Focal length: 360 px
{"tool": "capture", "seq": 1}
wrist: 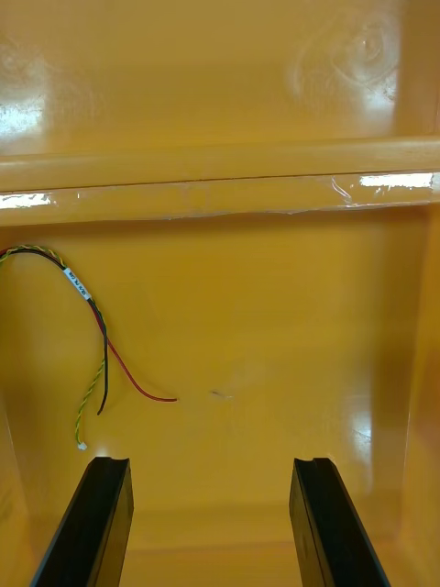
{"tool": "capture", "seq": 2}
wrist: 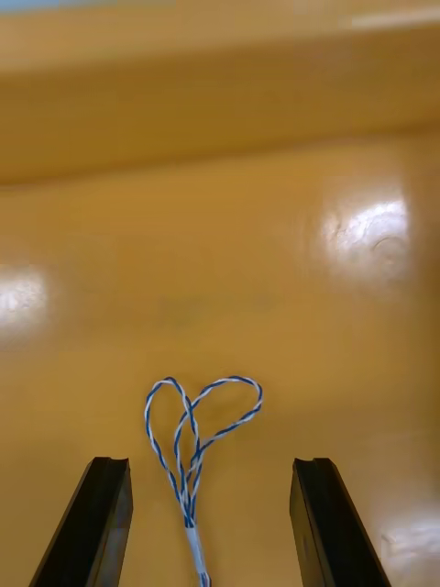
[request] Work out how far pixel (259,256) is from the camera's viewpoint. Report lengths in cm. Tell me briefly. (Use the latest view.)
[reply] The camera sees pixel (259,256) at a depth of 15.9 centimeters.
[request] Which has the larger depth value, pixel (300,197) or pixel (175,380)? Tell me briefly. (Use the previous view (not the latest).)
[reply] Between pixel (300,197) and pixel (175,380), the one lying at greater depth is pixel (175,380).
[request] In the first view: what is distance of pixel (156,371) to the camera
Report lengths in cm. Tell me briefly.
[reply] Measured from the camera, pixel (156,371) is 25.6 centimeters away.
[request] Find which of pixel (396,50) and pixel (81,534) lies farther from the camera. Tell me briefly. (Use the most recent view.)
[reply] Checking pixel (396,50) against pixel (81,534), the farther from the camera turns out to be pixel (396,50).
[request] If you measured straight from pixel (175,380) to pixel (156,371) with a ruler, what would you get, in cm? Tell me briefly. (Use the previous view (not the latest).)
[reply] Straight-line distance, pixel (175,380) to pixel (156,371): 1.5 centimeters.
